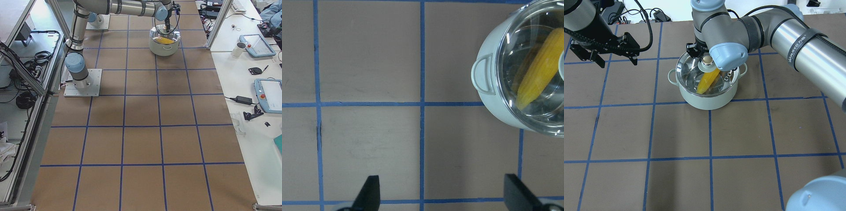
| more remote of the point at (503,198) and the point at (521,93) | The point at (503,198) |
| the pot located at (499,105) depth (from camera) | 37.2 cm |
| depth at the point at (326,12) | 45.4 cm |
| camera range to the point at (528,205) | 11.0 cm |
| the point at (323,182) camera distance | 48.3 cm |
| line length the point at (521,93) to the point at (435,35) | 22.5 cm |
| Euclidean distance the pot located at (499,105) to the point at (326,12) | 42.0 cm |
